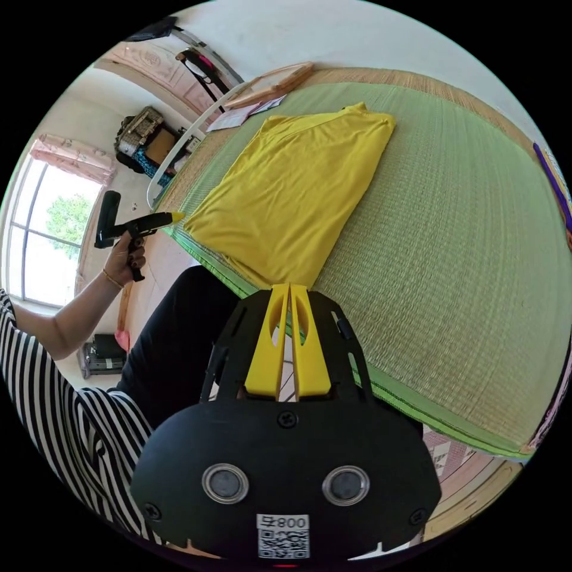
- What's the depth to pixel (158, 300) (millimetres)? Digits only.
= 1618
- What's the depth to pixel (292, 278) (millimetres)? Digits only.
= 240
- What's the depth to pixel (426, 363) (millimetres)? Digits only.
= 159
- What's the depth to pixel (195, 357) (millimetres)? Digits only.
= 318
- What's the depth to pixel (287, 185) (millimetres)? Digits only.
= 286
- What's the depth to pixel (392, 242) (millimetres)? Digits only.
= 207
